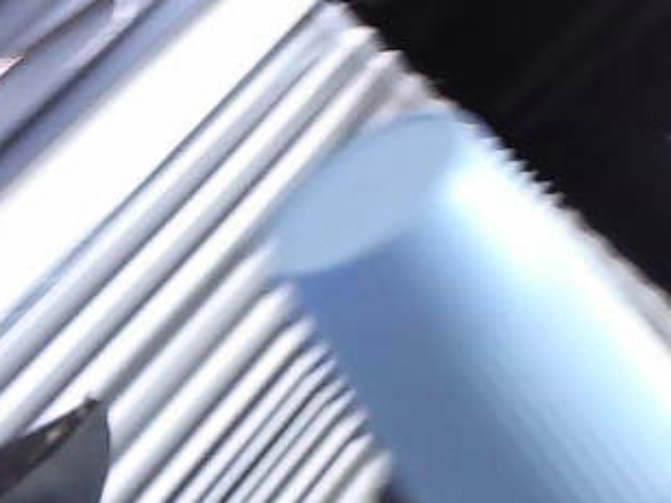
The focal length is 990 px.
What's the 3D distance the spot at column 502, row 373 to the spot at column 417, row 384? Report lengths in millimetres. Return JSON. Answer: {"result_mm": 21}
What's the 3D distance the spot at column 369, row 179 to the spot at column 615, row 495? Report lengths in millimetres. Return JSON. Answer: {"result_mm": 99}
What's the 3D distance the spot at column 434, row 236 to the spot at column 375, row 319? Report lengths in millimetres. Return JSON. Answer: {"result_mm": 24}
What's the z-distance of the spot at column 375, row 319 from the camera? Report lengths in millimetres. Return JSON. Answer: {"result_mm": 236}
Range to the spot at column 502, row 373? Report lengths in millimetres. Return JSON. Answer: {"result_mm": 229}
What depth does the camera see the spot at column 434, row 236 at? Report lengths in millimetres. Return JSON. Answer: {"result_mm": 231}
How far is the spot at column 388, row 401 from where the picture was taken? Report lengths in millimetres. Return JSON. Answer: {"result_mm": 242}
